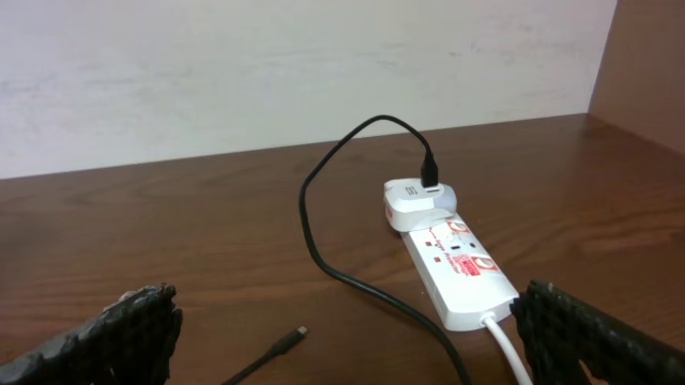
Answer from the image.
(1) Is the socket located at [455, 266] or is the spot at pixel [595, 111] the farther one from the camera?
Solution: The spot at pixel [595, 111]
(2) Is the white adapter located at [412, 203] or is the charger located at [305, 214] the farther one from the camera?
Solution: The charger
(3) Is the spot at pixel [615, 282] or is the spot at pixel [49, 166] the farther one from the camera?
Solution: The spot at pixel [49, 166]
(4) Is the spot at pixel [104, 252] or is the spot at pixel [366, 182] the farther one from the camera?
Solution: The spot at pixel [366, 182]
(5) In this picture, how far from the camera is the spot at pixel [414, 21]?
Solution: About 54.2 centimeters
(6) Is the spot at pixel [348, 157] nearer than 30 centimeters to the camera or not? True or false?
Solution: False
